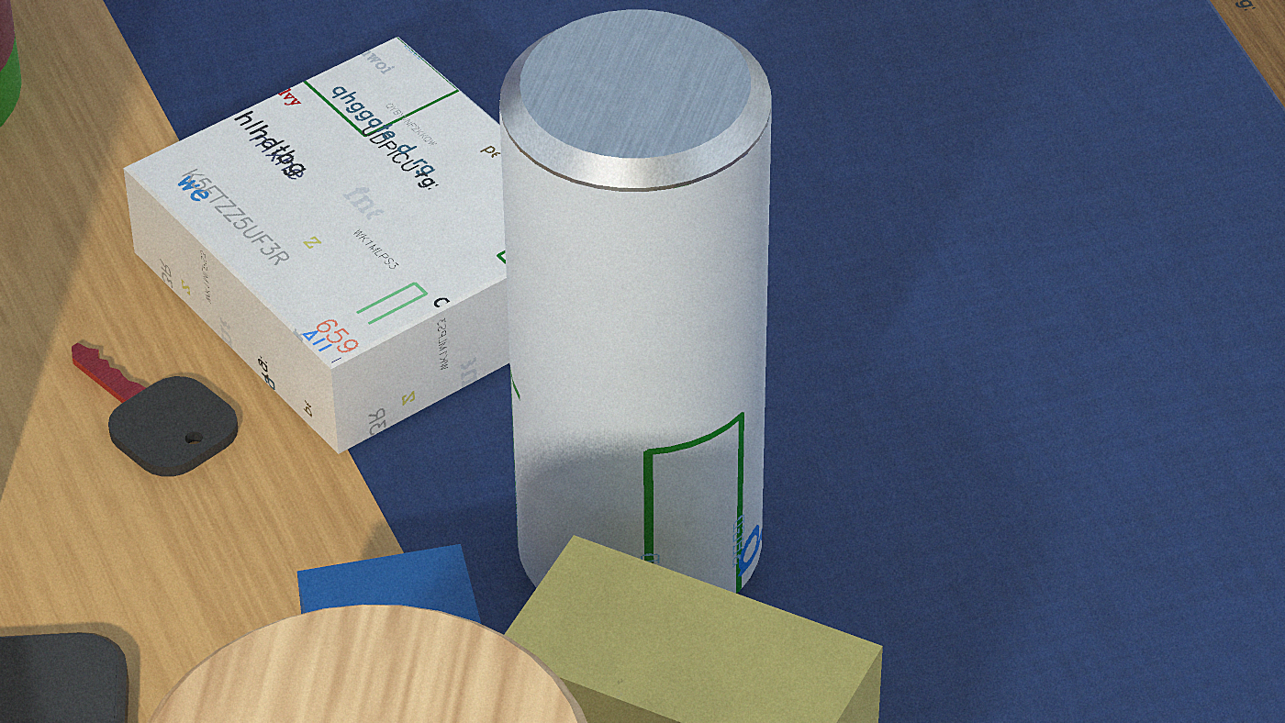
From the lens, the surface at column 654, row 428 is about 77.6 centimetres away.
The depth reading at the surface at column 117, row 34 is 96.9 centimetres.
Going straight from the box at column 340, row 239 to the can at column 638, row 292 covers 14.0 centimetres.
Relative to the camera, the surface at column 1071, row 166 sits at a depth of 93.1 centimetres.
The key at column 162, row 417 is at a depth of 86.6 centimetres.
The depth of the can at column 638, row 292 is 74.9 centimetres.
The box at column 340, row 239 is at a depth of 87.1 centimetres.
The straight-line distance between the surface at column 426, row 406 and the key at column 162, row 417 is 6.0 centimetres.
